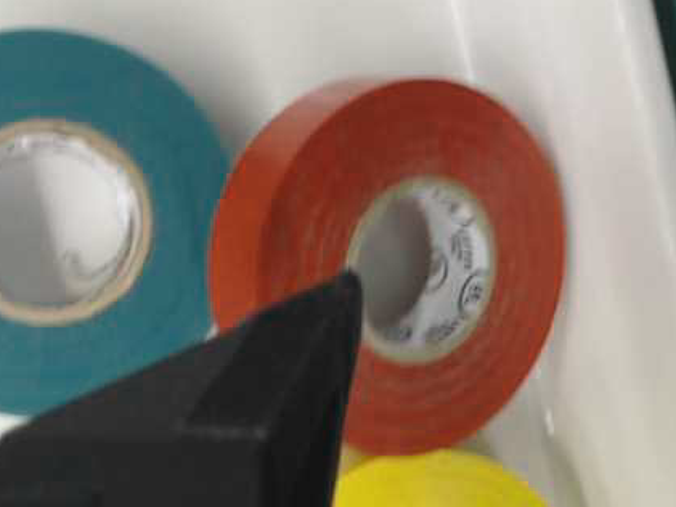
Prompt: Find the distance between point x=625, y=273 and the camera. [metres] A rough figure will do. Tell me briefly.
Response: Along the camera's viewing axis, point x=625, y=273 is 0.22 metres out.

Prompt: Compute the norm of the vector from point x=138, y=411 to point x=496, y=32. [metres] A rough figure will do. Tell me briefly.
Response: Going straight from point x=138, y=411 to point x=496, y=32 covers 0.16 metres.

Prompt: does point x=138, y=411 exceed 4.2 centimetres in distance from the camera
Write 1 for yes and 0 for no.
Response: 1

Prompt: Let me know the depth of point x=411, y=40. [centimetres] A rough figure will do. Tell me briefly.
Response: The camera is separated from point x=411, y=40 by 24 centimetres.

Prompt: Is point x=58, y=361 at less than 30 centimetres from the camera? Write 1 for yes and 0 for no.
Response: 1

